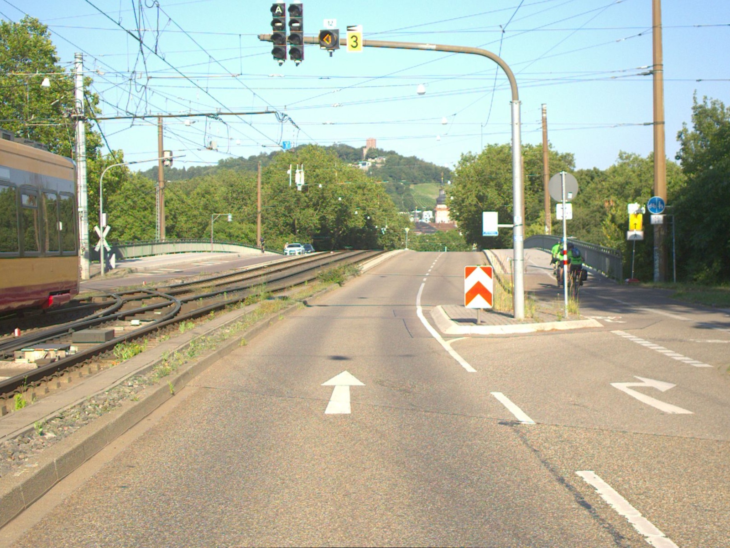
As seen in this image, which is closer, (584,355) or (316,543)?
(316,543)

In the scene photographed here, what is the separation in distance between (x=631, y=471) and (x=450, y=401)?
16.1ft

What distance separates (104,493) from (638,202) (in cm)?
4893

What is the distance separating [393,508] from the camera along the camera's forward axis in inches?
361

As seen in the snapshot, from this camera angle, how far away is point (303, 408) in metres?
14.9

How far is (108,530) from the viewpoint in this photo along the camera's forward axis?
8462mm

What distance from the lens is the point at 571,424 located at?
1370 cm

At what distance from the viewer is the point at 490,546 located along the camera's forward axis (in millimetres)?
8070

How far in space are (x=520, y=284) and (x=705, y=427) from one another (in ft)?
69.7

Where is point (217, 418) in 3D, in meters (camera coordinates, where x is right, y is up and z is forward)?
(-1.31, -1.28, 13.90)

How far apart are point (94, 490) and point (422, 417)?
4.96m

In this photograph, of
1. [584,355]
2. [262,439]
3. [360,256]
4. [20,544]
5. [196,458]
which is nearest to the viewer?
[20,544]

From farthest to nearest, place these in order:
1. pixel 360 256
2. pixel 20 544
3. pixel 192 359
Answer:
pixel 360 256
pixel 192 359
pixel 20 544

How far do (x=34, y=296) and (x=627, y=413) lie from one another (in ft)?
53.4

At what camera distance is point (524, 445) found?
12.3 metres

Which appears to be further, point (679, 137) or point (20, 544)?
point (679, 137)

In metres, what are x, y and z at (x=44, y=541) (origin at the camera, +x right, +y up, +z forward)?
(-1.65, -1.37, 8.03)

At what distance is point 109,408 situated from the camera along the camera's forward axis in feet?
42.8

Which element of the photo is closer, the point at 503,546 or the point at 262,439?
the point at 503,546

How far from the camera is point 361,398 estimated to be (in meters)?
15.8

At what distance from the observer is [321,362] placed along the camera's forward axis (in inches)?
816

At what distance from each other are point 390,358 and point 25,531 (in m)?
13.1

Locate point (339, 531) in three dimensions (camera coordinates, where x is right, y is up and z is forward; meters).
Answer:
(-0.14, -1.37, 8.38)
